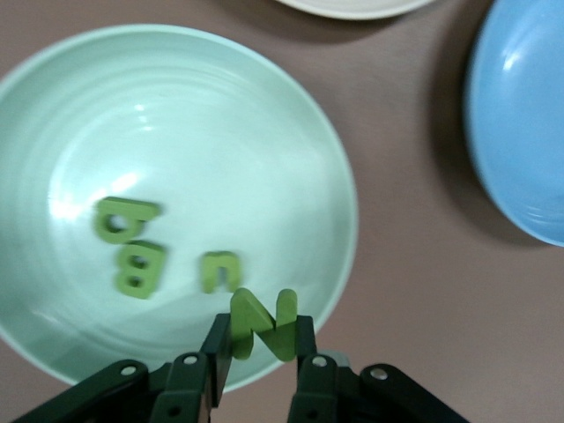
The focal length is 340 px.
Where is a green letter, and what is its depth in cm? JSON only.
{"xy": [134, 211], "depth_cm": 18.6}
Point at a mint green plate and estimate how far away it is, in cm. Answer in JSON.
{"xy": [169, 116], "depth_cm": 18.6}
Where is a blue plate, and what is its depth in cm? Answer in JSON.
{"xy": [515, 79], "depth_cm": 21.6}
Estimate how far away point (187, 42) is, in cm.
16.4
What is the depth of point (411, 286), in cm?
23.9
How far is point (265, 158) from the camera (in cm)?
19.9
